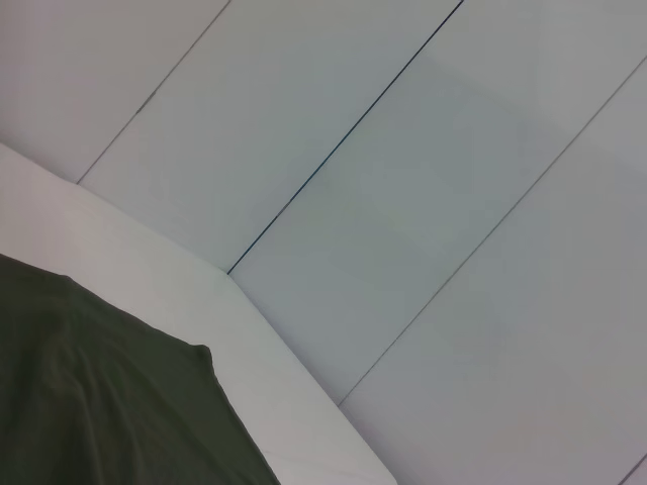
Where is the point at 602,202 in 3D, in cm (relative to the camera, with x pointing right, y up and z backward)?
(45.9, 7.2, -100.1)

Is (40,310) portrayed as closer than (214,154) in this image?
Yes

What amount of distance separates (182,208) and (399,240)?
41.3cm

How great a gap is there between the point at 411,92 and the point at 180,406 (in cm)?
88.0

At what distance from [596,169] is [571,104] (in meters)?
0.14

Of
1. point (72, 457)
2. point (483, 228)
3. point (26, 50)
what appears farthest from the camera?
point (483, 228)

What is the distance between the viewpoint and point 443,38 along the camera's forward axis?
1.27m

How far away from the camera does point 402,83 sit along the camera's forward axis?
4.194 feet

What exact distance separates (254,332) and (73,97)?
0.47m

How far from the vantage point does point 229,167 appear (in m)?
1.17

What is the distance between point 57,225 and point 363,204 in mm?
610

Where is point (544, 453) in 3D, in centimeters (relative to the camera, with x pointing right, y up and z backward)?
(33.1, -30.1, -90.6)

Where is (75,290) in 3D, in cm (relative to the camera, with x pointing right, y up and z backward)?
(-23.8, -4.3, -61.2)

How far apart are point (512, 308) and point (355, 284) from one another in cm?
29.2

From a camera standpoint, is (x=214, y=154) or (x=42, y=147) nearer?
(x=42, y=147)

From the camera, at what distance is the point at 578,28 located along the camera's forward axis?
1.13m

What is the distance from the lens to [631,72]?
1.06 meters

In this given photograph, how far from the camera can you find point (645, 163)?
3.252ft

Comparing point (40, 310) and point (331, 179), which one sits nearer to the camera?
point (40, 310)

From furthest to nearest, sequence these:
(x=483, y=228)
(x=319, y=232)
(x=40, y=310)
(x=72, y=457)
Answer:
(x=319, y=232) > (x=483, y=228) > (x=40, y=310) > (x=72, y=457)

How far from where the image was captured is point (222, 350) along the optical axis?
845mm

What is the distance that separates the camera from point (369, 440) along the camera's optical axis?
1.04 meters

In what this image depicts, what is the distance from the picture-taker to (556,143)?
1073 mm
